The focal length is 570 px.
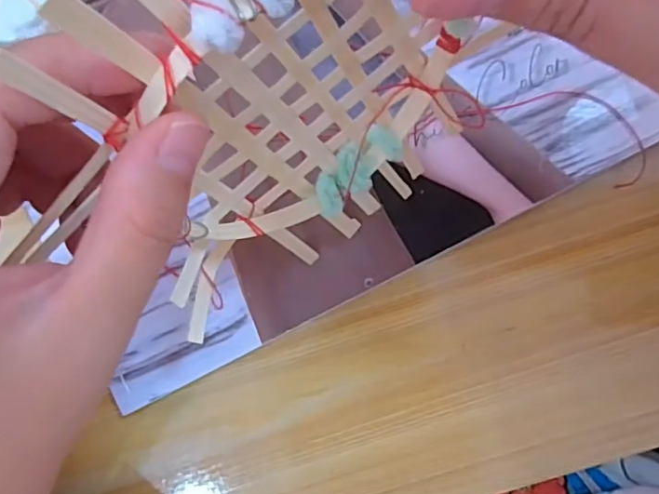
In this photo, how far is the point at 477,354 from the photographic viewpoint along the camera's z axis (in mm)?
251

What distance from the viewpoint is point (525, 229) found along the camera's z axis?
0.253 m

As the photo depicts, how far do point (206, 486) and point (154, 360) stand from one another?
0.198ft

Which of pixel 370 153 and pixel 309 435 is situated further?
pixel 309 435

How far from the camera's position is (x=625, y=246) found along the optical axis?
0.833ft

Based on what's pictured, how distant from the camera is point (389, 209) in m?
0.249

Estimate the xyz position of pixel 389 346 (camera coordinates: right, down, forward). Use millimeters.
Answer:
(24, 43, 252)

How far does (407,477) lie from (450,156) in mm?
137

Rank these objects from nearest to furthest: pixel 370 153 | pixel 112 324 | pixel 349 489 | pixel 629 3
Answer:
pixel 629 3 → pixel 112 324 → pixel 370 153 → pixel 349 489

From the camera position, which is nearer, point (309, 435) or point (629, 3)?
point (629, 3)

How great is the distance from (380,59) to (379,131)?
0.032 m

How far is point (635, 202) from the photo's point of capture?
0.255 m

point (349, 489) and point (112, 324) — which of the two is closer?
point (112, 324)

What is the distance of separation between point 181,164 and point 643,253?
0.206m

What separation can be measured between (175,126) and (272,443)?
17.0cm

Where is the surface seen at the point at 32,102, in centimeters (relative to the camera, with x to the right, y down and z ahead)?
(-6.0, -2.9, 10.8)

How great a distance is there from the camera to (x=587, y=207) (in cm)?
25.5

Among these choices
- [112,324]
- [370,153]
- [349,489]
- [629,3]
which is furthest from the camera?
[349,489]

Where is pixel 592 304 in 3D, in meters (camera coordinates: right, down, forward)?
(0.106, 0.024, 0.253)

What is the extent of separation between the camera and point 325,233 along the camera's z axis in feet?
0.816

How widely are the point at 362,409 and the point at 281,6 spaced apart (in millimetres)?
181

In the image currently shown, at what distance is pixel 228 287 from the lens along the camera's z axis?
0.810 feet

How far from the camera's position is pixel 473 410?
0.817 ft
